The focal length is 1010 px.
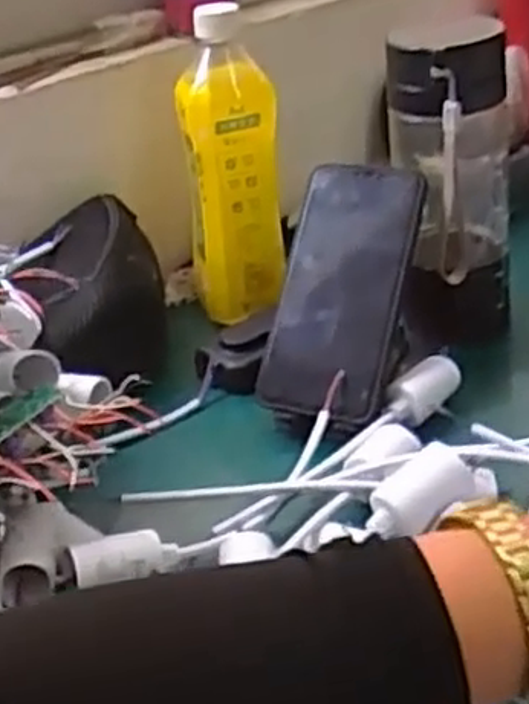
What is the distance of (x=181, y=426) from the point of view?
25.33 inches

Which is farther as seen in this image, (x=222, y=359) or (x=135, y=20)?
(x=135, y=20)

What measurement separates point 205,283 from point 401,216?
0.579 ft

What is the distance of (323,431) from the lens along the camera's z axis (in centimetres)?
58.4

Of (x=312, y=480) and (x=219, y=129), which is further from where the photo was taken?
(x=219, y=129)

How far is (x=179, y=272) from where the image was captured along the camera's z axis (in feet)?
2.568

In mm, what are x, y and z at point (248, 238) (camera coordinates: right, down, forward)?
(-12, -80, 704)

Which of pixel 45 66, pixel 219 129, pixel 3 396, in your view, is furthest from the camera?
pixel 45 66

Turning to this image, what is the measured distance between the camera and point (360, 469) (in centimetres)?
52.8

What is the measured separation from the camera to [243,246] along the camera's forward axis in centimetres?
70.6

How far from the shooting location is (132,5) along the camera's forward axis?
73.3cm

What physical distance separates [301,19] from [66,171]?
0.231m

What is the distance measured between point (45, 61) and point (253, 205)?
0.194 meters

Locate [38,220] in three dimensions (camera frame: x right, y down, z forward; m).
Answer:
(-0.169, -0.098, 0.737)

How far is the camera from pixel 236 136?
655 mm

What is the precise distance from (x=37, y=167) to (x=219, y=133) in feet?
0.482

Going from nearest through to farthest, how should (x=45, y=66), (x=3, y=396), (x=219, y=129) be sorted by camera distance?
(x=3, y=396) → (x=219, y=129) → (x=45, y=66)

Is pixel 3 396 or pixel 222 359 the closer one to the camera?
pixel 3 396

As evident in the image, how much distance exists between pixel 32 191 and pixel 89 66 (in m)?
0.102

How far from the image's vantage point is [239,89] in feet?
2.112

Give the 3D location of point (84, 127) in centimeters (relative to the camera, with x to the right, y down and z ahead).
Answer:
(-13.0, -16.3, 71.1)

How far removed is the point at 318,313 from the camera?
0.611 m

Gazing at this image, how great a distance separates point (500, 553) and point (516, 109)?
0.601 m
